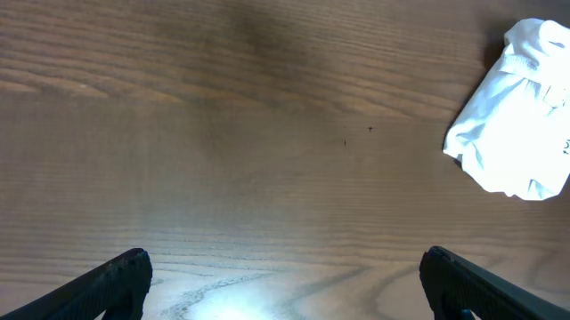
Give the depth of the surface at (246, 172) relative to the camera. In m, please.
Answer: 0.312
In this image, is the surface at (129, 268) over 0.1 m away from the camera? Answer yes or no.
Answer: No.
If I'm looking through this camera, how far away is the surface at (22, 132), in m?
Answer: 0.269
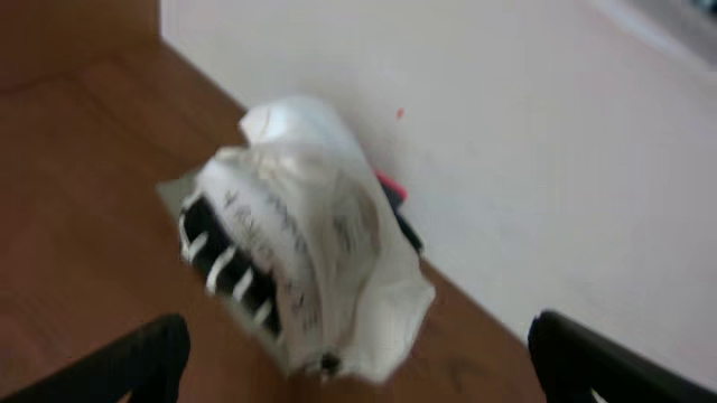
Give the depth of the surface at (8, 225) relative to the camera. In m, please.
Answer: 0.348
In this image, is the surface at (469, 44) over 0.47 m away from the camera? Answer yes or no.
Answer: No.
If I'm looking through this camera, how far away is the surface at (132, 46), in m?
Answer: 0.508
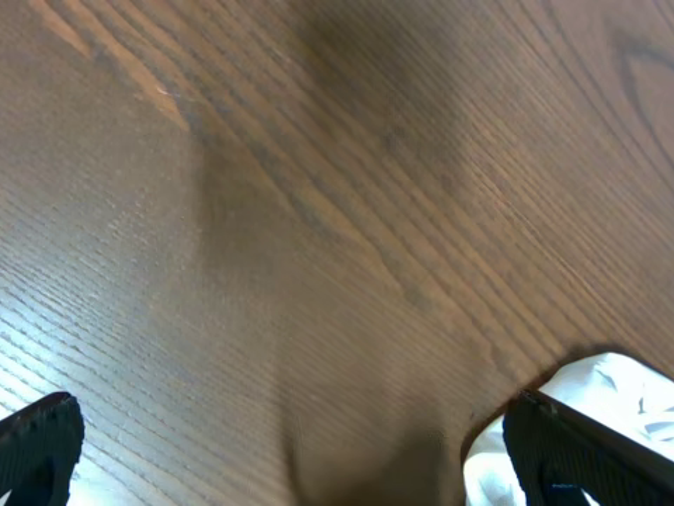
Give the depth of the surface at (492, 121) relative to the camera. In m, please.
Answer: 0.313
In this image, is the surface at (444, 371) over 0.6 m away from the camera? Answer yes or no.
Answer: No.
If I'm looking through this camera, how far away is the surface at (94, 215), in m?
Answer: 0.225
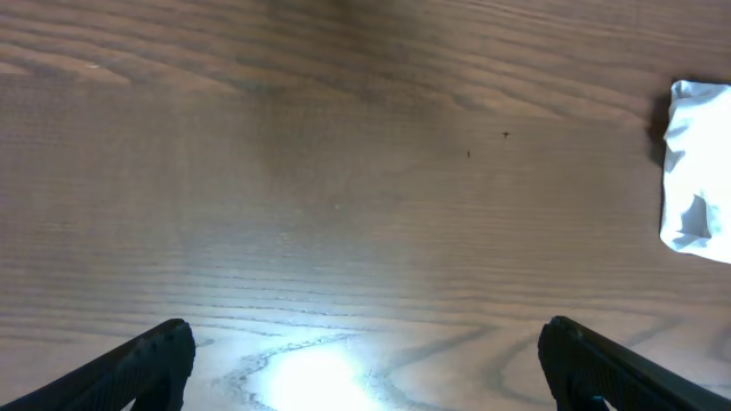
Give the depth of the surface at (18, 311) relative to the camera. In m, please.
Answer: 0.245
In this image, is the surface at (339, 201) over 0.4 m away from the camera? Answer yes or no.
Answer: No.
If I'm looking through this camera, how far away is the surface at (368, 160), in m?
Answer: 0.290
